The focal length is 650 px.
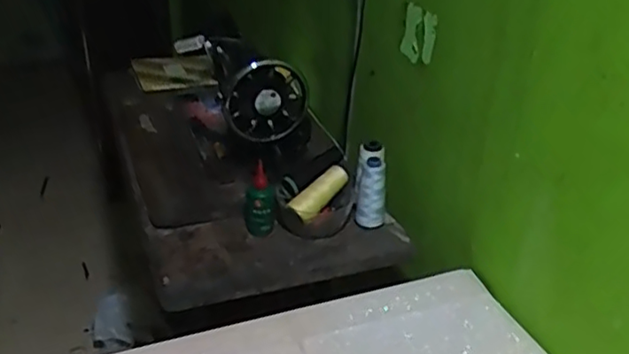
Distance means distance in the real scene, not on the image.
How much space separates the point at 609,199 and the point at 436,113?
15.28 inches

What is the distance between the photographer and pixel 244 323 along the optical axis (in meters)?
0.835

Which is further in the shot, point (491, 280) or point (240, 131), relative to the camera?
point (240, 131)

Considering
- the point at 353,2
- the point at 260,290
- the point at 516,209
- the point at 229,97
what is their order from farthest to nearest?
the point at 353,2 > the point at 229,97 > the point at 260,290 > the point at 516,209

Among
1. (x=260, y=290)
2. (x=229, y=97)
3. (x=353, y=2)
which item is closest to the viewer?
(x=260, y=290)

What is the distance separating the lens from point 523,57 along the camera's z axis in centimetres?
81.5

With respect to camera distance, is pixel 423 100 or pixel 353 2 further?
pixel 353 2

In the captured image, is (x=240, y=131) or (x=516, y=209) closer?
(x=516, y=209)

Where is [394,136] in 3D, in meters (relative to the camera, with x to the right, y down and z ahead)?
(0.140, -0.070, 1.141)

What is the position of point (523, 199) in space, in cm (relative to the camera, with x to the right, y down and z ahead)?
(26.2, 2.8, 82.1)

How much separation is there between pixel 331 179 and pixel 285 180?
7.3cm

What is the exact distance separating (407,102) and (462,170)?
7.63 inches

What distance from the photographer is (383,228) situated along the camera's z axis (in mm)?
1049

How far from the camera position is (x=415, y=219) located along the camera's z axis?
1.040 metres

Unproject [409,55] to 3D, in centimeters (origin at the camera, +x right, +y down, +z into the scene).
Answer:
(15.3, -19.6, 105.2)

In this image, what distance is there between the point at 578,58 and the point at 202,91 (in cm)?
88.9

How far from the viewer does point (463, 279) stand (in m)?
0.931

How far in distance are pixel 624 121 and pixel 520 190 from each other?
0.187 meters

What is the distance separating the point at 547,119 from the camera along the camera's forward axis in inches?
30.19

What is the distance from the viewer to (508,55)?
2.774ft

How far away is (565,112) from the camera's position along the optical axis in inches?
28.86

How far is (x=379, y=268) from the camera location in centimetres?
99.5

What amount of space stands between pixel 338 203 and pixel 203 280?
0.248 metres
